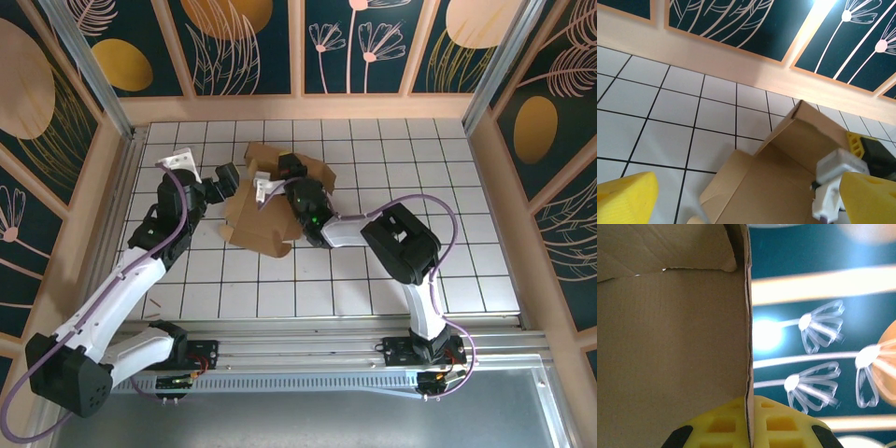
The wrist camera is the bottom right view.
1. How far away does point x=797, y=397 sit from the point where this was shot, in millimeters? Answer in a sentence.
In camera coordinates, point x=797, y=397 has a depth of 444 millimeters.
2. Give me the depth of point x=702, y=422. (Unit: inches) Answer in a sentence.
The camera is separated from point x=702, y=422 by 2.7 inches.
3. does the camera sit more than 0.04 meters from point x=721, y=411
yes
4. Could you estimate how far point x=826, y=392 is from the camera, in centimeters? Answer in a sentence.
The camera is separated from point x=826, y=392 by 43.5 centimeters.
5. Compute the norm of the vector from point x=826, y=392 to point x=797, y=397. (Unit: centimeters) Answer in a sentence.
The estimated distance from point x=797, y=397 to point x=826, y=392 is 6.7 centimeters.
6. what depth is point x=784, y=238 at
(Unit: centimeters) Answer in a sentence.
Point x=784, y=238 sits 32.2 centimeters from the camera.
